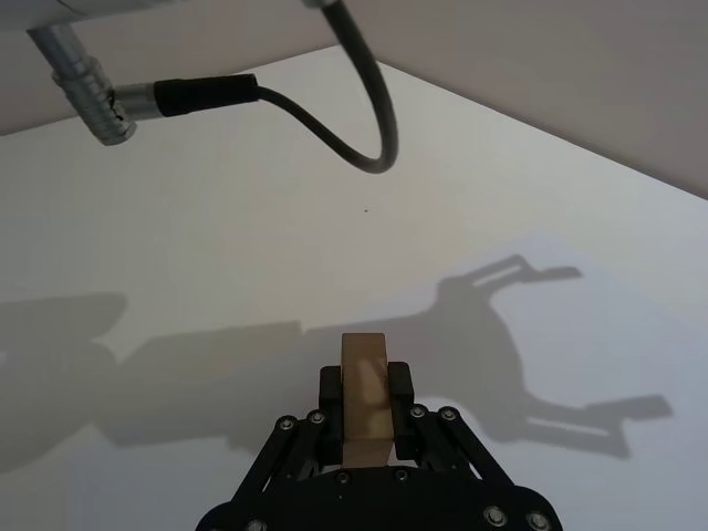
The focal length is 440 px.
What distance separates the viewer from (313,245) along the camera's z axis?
0.30m

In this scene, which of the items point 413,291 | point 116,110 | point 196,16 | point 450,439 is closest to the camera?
point 116,110

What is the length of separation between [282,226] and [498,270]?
15.2 cm

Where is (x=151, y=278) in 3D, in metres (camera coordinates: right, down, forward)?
(-0.132, 0.008, 0.285)

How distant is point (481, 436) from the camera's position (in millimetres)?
196

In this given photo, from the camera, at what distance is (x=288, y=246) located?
301mm

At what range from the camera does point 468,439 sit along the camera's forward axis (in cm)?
13.4

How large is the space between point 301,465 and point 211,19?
21.07 inches

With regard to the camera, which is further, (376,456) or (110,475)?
(110,475)

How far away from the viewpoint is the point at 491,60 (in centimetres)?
41.4

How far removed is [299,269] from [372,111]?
23.6cm

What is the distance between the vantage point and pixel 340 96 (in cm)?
48.1

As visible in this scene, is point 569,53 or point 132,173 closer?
point 569,53

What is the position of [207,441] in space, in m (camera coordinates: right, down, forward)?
(-0.067, 0.082, 0.201)

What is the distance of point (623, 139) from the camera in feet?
1.12

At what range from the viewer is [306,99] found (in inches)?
18.97

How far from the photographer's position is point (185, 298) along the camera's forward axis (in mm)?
270

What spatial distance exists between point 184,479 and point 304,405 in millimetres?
61

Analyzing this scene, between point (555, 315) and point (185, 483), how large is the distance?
0.675ft

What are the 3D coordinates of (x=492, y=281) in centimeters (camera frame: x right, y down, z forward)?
(8.6, 1.0, 26.5)

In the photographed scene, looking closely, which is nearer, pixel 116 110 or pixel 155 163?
pixel 116 110

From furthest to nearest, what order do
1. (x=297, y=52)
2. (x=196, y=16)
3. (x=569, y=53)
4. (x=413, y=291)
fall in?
(x=297, y=52) > (x=196, y=16) > (x=569, y=53) > (x=413, y=291)

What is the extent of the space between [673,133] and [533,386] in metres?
0.23
